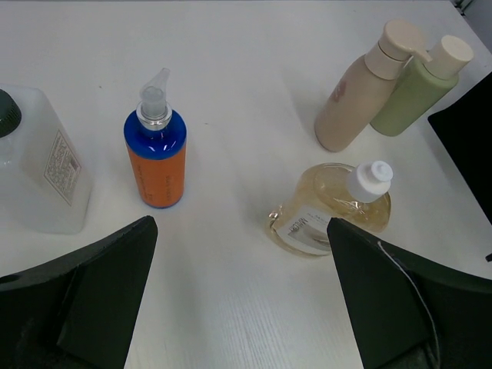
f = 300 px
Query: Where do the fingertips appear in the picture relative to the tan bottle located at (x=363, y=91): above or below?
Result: below
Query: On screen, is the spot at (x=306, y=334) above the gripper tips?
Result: no
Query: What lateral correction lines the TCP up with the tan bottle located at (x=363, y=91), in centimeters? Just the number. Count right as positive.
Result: +14.3
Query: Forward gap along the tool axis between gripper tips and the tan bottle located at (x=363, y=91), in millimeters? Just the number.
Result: 246
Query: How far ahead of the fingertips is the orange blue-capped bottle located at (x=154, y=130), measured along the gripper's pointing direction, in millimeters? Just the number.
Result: 114
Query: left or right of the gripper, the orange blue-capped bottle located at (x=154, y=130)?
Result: left
